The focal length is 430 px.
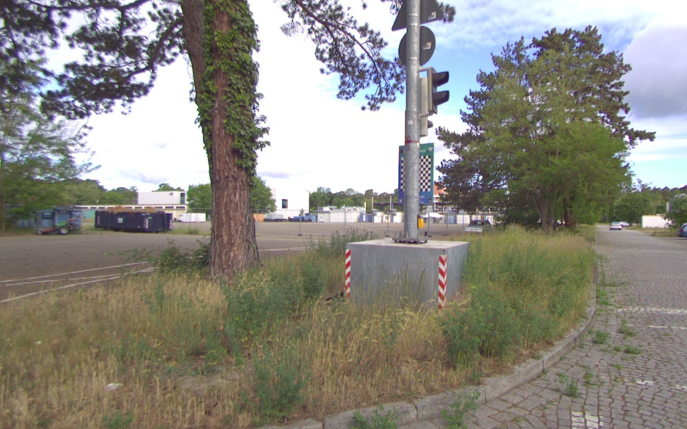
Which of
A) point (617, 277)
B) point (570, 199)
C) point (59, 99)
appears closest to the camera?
point (59, 99)

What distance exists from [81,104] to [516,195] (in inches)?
1340

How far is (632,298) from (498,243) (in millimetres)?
9094

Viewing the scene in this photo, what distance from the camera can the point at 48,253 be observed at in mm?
14511

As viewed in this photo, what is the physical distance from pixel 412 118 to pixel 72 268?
30.6 ft

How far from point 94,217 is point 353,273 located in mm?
36874

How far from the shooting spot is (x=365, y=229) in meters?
10.7

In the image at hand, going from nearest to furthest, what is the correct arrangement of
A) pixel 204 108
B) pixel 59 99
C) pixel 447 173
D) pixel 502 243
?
pixel 204 108 < pixel 59 99 < pixel 502 243 < pixel 447 173

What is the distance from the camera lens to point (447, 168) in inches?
1632

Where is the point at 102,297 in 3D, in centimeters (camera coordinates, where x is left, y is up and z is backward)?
(358, -120, -655)

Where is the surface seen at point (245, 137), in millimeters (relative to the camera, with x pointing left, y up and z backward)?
(1608, 1228, -7211)

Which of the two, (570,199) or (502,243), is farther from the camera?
(570,199)

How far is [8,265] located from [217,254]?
800 cm

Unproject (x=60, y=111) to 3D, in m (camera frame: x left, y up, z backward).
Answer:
(7.72, 2.70, -12.07)

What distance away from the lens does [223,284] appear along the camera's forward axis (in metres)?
7.26

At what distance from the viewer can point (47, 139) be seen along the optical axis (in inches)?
960

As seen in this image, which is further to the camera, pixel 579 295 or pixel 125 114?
pixel 125 114

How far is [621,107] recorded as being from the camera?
130 ft

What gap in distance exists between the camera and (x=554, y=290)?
22.0 feet

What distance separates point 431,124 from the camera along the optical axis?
21.6 feet

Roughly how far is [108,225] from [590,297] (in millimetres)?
36346

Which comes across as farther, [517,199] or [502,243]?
[517,199]

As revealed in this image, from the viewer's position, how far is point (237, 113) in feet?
23.4
